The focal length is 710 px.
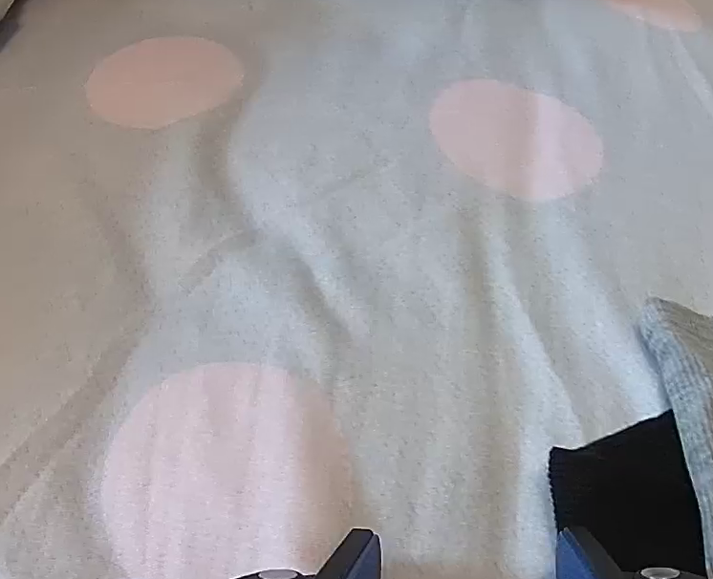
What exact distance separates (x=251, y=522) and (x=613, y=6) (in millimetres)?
335

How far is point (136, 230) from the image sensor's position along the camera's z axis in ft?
0.776

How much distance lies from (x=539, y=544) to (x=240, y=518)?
7.6cm

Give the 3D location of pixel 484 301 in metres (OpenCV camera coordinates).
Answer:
(0.040, 0.004, 0.220)

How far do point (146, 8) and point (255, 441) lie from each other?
0.836 ft

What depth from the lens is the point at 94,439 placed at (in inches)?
7.29

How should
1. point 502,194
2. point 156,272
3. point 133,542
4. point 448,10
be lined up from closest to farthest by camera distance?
point 133,542, point 156,272, point 502,194, point 448,10

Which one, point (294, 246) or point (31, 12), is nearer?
point (294, 246)

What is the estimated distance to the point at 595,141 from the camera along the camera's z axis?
27.6 centimetres

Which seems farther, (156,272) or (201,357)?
(156,272)

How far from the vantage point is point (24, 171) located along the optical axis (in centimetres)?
25.7

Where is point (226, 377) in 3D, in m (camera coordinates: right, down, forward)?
(-0.037, 0.024, 0.199)

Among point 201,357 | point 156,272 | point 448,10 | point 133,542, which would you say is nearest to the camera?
point 133,542

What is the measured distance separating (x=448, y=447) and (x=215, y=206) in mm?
117

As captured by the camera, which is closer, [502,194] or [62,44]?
[502,194]

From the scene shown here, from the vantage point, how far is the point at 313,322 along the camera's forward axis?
212mm

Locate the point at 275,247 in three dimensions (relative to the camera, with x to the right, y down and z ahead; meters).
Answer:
(-0.026, -0.014, 0.232)

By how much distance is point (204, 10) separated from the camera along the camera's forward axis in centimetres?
33.5

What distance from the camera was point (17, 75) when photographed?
0.301 meters

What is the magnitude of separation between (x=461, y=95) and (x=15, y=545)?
23.5 cm

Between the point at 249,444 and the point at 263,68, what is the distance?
0.180 meters

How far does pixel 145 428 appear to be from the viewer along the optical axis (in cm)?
18.8

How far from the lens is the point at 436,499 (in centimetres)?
17.6
